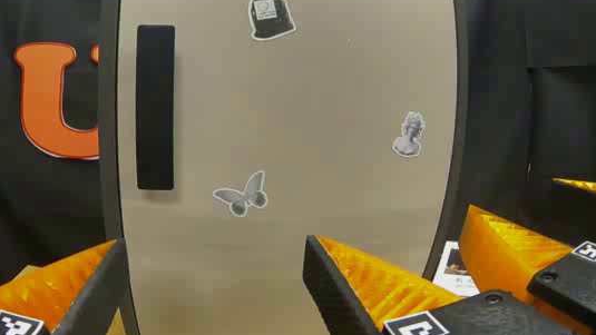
real distance the long dark handle near x=154, y=106 to the butterfly near x=240, y=195 = 126 mm
the surface at x=81, y=51/the long dark handle near x=154, y=106 farther from lens = the surface at x=81, y=51
depth of the butterfly near x=240, y=195 = 343 mm
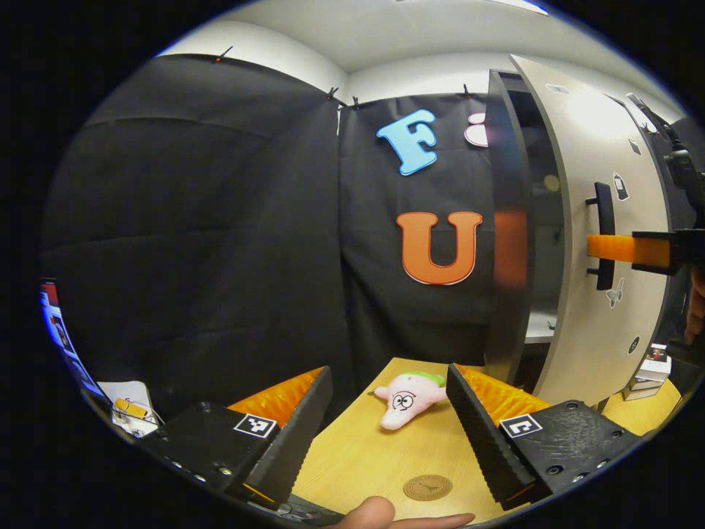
real distance the surface at x=457, y=132 to the surface at x=294, y=145 = 680 mm
the surface at x=294, y=145/the surface at x=330, y=302 farther from lens = the surface at x=330, y=302
depth of the surface at x=248, y=142 = 659 mm
